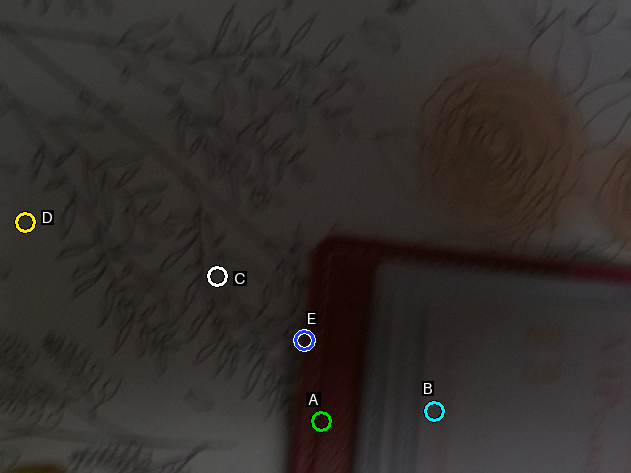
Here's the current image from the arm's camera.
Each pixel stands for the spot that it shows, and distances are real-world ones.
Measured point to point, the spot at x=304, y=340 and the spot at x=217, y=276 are 22 mm apart.
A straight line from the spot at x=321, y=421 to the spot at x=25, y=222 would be 70 mm long.
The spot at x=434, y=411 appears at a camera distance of 130 mm.
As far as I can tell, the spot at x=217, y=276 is 124 mm from the camera.
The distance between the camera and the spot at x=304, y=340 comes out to 126 mm.
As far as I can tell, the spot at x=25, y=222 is 119 mm from the camera.
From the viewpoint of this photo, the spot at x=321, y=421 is 127 mm away.
